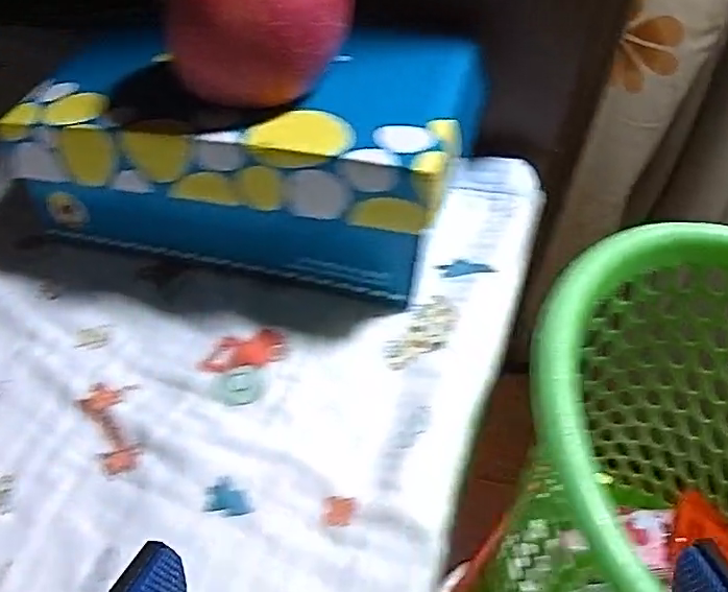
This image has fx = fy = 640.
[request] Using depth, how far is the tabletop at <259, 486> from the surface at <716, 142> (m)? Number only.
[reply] 0.686
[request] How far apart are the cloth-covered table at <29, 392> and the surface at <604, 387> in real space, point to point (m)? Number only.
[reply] 0.314
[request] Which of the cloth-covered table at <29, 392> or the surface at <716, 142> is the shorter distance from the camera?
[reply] cloth-covered table at <29, 392>
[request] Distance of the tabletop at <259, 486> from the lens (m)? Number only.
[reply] 0.239
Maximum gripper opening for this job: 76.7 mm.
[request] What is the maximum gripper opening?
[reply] 76.7 mm
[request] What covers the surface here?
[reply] A white cloth with small colorful printed figures covers it.
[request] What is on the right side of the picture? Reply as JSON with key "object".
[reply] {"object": "green mesh basket"}
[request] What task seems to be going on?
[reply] Possibly picking up or placing a fruit
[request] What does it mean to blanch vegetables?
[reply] Boil briefly, then chill in ice water
